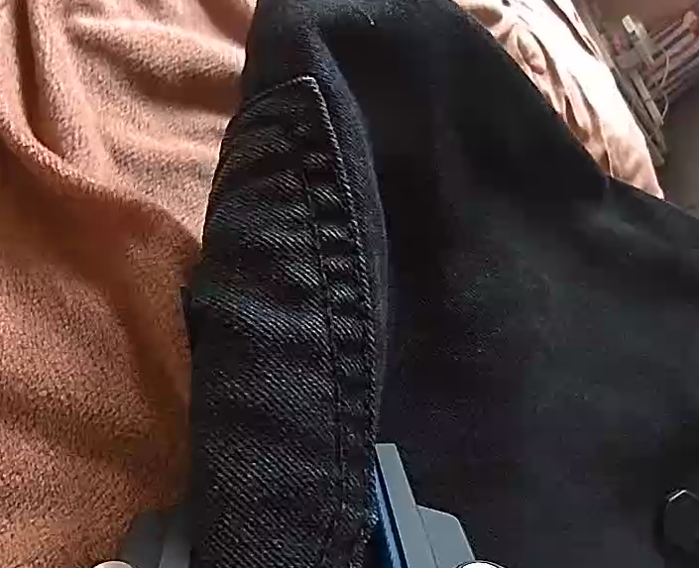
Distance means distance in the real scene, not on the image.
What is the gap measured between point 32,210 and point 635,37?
1626 millimetres

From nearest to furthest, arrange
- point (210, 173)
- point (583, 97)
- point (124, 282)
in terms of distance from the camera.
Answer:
point (124, 282)
point (210, 173)
point (583, 97)

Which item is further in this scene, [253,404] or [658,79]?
[658,79]

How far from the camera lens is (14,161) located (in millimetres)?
143

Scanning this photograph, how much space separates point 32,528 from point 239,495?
2.59 inches

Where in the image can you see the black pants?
[483, 229]

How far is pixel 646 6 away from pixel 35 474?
1890mm

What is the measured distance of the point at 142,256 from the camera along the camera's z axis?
0.16 meters

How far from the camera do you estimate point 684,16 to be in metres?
1.50

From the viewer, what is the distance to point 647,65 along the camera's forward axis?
1.45 metres

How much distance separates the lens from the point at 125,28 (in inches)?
7.27

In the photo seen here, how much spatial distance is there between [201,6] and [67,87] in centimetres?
9.9

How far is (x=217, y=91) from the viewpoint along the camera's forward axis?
0.21 m

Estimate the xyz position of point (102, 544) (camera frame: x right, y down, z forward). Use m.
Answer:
(-0.057, 0.061, 0.125)

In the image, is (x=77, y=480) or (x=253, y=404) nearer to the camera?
(x=253, y=404)

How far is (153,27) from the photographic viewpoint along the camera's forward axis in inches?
7.77

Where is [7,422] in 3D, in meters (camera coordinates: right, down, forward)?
(-0.077, 0.031, 0.120)

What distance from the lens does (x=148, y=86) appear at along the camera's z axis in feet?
0.62
